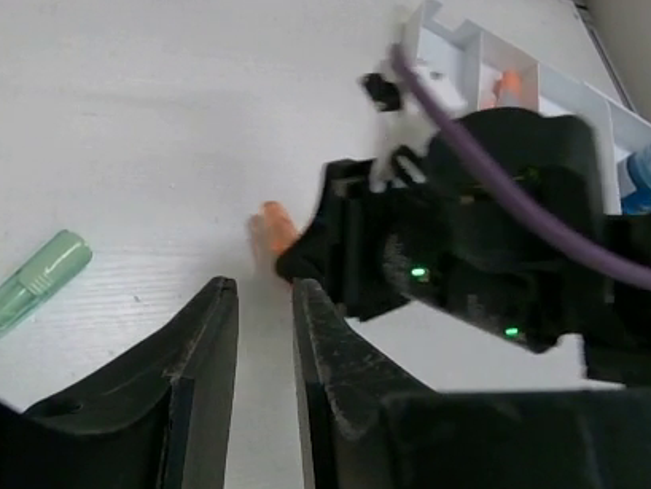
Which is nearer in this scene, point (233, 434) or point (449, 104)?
point (233, 434)

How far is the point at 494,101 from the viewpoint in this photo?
67.4 cm

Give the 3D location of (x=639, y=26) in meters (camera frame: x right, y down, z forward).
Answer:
(0.445, -0.310, 0.896)

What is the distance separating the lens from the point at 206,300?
0.12 meters

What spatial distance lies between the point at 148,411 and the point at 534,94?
0.69 metres

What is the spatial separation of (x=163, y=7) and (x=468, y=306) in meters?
0.38

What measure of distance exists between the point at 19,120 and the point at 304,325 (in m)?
0.39

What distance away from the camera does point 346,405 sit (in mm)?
74

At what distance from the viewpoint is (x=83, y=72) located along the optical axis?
459 millimetres

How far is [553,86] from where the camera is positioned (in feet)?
2.40

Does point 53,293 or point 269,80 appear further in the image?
point 269,80

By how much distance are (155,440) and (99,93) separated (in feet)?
1.46

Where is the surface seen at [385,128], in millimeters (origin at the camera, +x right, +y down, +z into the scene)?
(57, -111, 594)

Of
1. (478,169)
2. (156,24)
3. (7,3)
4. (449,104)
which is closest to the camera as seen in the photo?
(478,169)

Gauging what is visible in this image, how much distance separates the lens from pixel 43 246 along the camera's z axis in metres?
0.39

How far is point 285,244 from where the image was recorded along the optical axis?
0.47m

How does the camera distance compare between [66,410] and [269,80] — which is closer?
[66,410]

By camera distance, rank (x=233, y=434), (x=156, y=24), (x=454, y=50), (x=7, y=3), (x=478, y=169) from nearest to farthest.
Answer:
(x=478, y=169) < (x=233, y=434) < (x=7, y=3) < (x=156, y=24) < (x=454, y=50)

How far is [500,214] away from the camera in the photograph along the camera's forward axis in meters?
0.26

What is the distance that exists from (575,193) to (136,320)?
278mm

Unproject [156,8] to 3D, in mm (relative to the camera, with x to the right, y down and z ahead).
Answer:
(-145, -203, 521)

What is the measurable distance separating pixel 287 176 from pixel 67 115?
6.93 inches

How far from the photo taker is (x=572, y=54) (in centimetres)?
82.7
